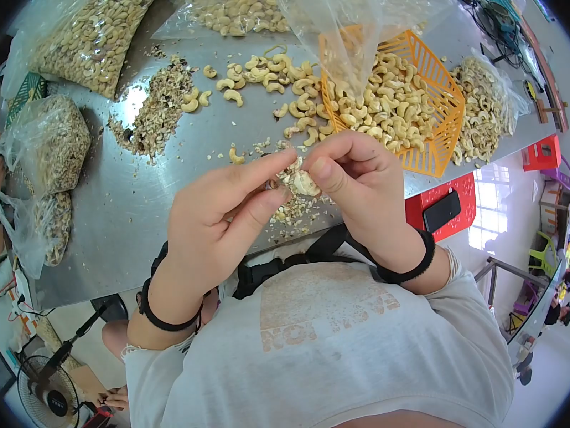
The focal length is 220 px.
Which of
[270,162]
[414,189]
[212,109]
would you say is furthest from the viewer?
[414,189]

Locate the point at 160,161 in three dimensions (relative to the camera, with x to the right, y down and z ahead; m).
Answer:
(-0.182, -0.078, 0.279)

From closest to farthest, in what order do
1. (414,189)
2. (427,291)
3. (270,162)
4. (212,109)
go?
(270,162) < (427,291) < (212,109) < (414,189)

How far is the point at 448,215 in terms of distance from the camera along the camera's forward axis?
547mm

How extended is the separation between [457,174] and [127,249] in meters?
0.597

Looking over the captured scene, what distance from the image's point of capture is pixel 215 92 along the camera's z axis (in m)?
0.272

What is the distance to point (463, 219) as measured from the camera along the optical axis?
0.578m

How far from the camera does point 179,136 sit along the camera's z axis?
0.277 m

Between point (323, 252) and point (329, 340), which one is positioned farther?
point (323, 252)

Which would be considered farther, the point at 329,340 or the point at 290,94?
the point at 290,94

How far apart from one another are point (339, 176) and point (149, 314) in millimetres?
222

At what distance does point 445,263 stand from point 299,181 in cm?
21.9

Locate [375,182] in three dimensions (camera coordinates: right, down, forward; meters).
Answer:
(0.062, -0.022, 0.139)

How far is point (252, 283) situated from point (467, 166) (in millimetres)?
437

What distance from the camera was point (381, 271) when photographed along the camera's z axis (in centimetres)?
22.6

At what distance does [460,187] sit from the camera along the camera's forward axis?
1.831ft

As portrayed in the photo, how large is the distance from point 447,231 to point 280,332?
69.2 centimetres

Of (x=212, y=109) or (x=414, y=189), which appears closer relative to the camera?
(x=212, y=109)

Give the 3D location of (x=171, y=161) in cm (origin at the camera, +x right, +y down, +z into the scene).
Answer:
(-16.5, -7.7, 28.2)

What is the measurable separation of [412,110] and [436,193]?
0.396m

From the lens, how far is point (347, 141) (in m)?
0.132

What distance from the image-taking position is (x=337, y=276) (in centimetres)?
22.1

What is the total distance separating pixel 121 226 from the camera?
0.946ft
